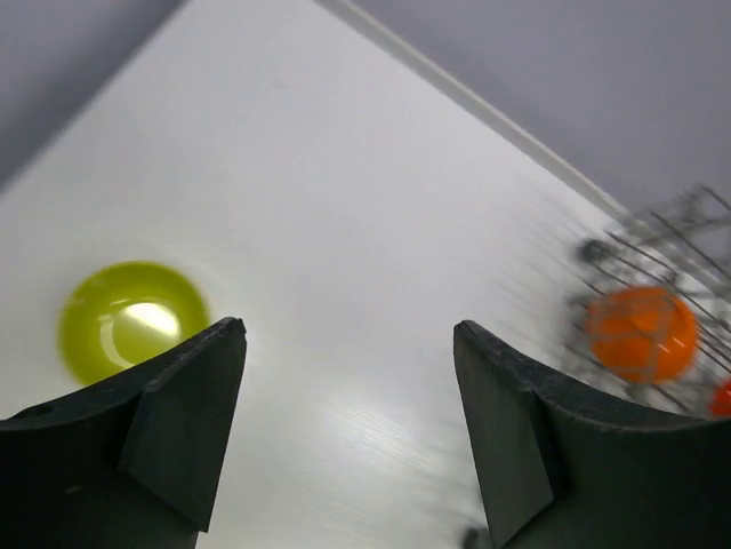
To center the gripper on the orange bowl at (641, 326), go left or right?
Right
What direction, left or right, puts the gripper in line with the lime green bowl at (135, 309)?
Left
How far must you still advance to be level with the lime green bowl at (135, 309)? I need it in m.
0.150 m
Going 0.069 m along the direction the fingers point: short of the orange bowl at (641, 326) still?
Yes
